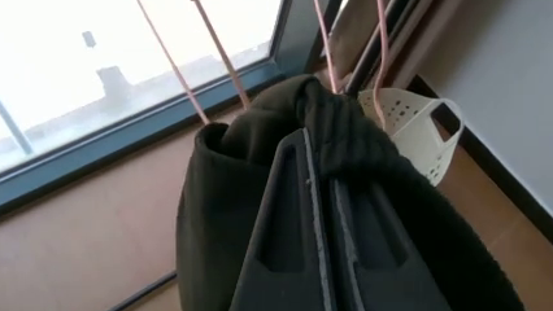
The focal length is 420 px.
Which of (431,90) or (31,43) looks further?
(431,90)

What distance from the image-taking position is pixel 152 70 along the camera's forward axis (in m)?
1.432

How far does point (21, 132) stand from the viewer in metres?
1.308

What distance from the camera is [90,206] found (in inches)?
52.99

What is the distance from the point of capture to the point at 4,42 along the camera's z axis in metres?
1.055

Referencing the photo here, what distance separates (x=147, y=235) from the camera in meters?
1.325

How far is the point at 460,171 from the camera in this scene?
1.638m

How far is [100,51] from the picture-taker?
1.243 meters

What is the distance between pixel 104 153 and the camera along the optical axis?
139.7cm

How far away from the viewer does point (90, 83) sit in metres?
1.325

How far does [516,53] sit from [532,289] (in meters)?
0.803

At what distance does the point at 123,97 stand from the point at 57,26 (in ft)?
1.224

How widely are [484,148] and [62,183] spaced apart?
58.04 inches

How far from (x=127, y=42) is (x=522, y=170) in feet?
4.541

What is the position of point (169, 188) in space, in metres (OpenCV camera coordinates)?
(-0.355, 0.110, 1.420)

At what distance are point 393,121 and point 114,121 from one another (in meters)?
0.954

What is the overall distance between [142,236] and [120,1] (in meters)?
0.686

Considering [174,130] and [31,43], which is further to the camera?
[174,130]

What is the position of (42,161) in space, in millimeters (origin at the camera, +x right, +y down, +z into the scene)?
(-744, 19, 1360)

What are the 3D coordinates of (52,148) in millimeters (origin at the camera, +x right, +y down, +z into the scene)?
(-723, -23, 1384)
